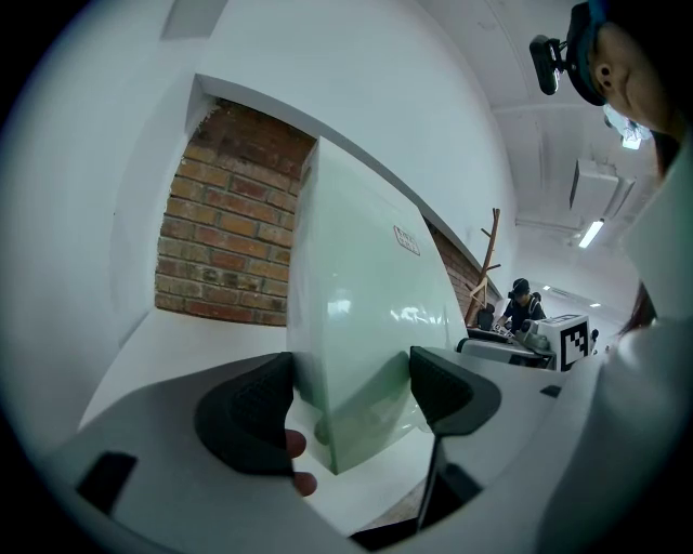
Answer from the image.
The distance from the camera to the board at (357,292) is 9.9 cm.
In the comparison between the point at (306,372) and the point at (226,148), the closer to the camera is the point at (306,372).
Ranking the point at (422,320) and the point at (205,223) by depth, the farther comes out as the point at (205,223).
The picture puts the point at (351,308) at a depth of 9.3 cm.
Between the point at (316,393) and the point at (267,148), the nearer to the camera turns out to be the point at (316,393).
In the real scene, the board at (357,292) and the point at (267,148) are separated by 56.6 cm, point to point.
